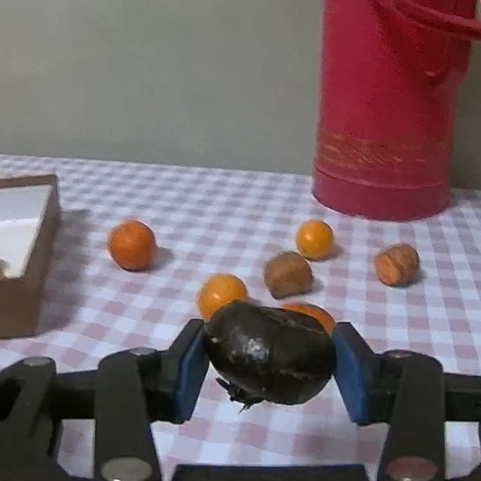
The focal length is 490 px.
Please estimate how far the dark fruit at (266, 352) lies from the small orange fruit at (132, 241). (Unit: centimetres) 26.6 cm
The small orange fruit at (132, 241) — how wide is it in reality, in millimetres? 39 mm
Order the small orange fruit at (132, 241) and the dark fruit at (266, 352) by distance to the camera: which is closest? the dark fruit
